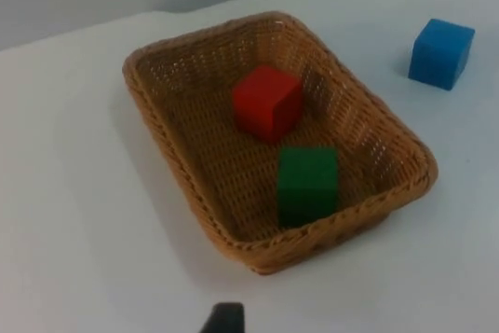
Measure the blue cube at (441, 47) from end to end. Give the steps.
Actual span ≈ 6.6 cm
Edge pixels: (432, 83), (449, 22)
Span in the image = √((449 − 432)² + (83 − 22)²) = 63 px
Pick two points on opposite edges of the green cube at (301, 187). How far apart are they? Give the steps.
Actual span ≈ 4.7 cm
Edge pixels: (277, 187), (337, 187)
Span in the image = 337 − 277 = 60 px
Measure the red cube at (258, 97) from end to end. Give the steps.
Actual span ≈ 7.2 cm
Edge pixels: (234, 86), (299, 118)
Span in the image = √((299 − 234)² + (118 − 86)²) = 72 px
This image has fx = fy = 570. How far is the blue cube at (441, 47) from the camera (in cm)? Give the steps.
Distance from the camera = focal length × actual span ÷ span in the image = 570 × 6.6 ÷ 63 = 59.7 cm
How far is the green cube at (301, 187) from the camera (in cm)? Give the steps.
Distance from the camera = focal length × actual span ÷ span in the image = 570 × 4.7 ÷ 60 = 44.6 cm
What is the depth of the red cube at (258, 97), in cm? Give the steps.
Distance from the camera = focal length × actual span ÷ span in the image = 570 × 7.2 ÷ 72 = 57.0 cm
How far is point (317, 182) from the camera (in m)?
0.452
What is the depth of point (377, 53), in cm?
67.2
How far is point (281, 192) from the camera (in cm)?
45.4
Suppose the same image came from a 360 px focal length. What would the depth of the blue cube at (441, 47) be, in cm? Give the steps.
Distance from the camera = focal length × actual span ÷ span in the image = 360 × 6.6 ÷ 63 = 37.7 cm
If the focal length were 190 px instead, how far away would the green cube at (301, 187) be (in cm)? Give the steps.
Distance from the camera = focal length × actual span ÷ span in the image = 190 × 4.7 ÷ 60 = 14.9 cm
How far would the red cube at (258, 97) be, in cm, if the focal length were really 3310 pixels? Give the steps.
Distance from the camera = focal length × actual span ÷ span in the image = 3310 × 7.2 ÷ 72 = 331.0 cm
